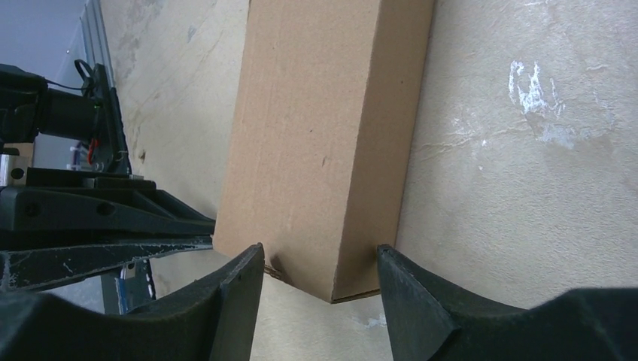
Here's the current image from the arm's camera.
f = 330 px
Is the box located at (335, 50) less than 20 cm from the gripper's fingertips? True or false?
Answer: true
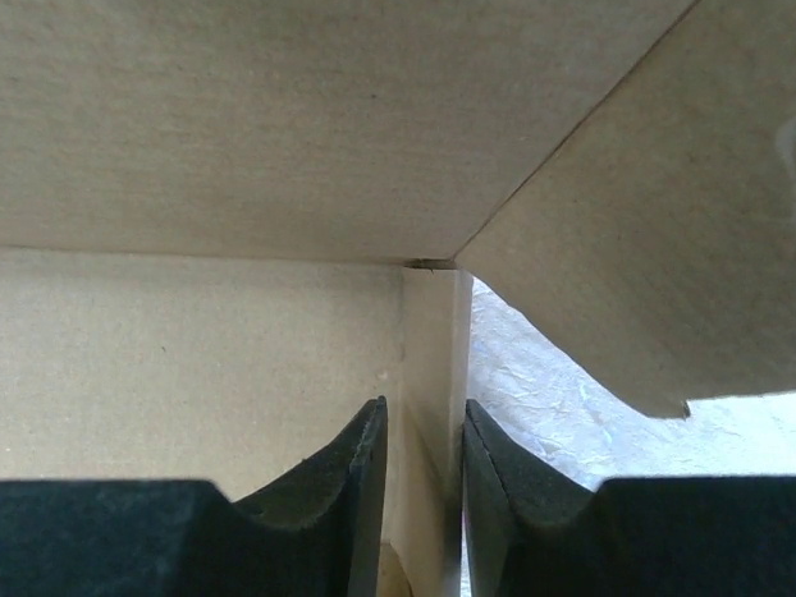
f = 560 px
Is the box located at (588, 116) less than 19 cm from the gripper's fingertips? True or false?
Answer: true
